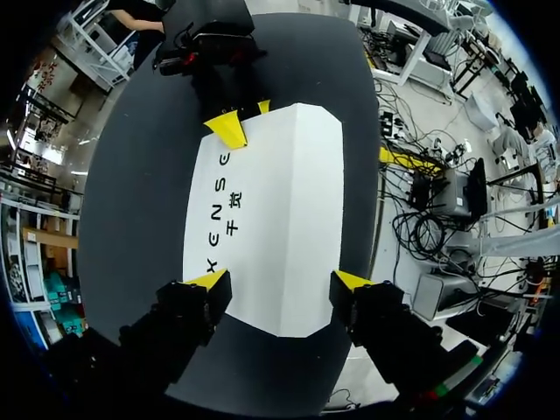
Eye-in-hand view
### How far does the camera sit from the printed lid at (270, 220)? No need to be exact.
0.13 meters

### Tell me the distance from the viewpoint to the point at (260, 143). No need to be exact.
0.15 meters

### Could you estimate how far the point at (223, 291) is from the camera? No need to be exact.
0.10 meters

